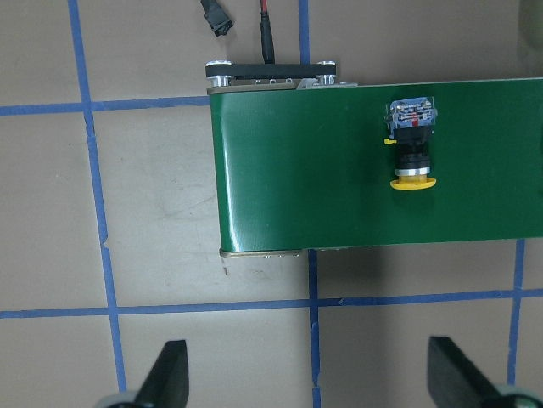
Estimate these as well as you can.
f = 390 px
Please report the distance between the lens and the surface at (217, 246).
45.5 centimetres.
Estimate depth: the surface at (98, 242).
45.5 centimetres.
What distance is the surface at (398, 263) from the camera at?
45.8 centimetres.
